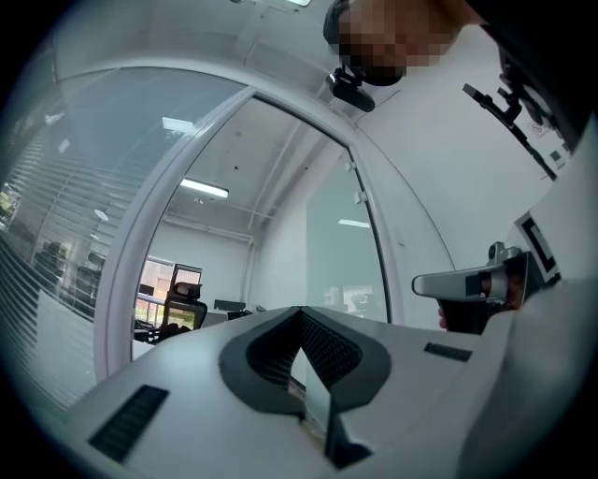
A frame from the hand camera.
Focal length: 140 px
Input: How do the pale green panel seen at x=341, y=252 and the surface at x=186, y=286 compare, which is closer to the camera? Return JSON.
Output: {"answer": "pale green panel seen at x=341, y=252"}
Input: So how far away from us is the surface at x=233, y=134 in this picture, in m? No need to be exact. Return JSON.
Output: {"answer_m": 2.10}
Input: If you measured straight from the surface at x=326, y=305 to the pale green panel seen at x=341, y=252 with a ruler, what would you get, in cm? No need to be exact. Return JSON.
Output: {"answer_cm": 45}
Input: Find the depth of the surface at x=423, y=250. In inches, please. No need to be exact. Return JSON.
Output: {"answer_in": 28}
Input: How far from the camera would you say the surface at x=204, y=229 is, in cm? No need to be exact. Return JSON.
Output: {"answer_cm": 356}
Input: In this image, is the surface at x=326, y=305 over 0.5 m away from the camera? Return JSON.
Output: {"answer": true}
